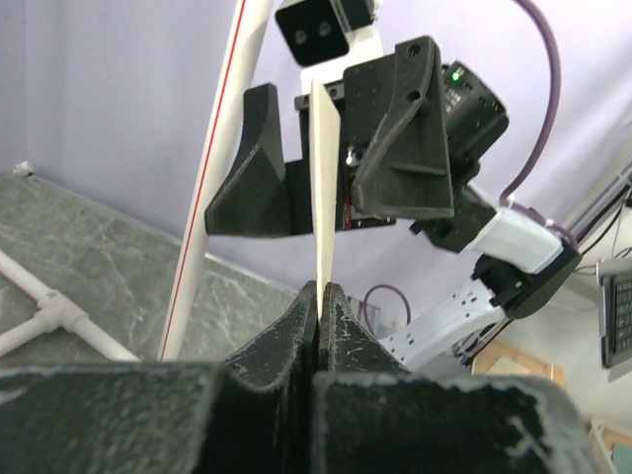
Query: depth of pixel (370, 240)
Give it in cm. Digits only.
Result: 85.0
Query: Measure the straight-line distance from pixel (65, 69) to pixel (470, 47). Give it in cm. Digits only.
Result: 70.5
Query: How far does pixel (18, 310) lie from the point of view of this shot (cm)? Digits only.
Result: 64.9
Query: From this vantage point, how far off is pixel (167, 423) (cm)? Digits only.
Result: 3.2
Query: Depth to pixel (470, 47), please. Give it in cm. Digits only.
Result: 66.3
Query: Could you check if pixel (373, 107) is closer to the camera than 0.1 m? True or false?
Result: False.
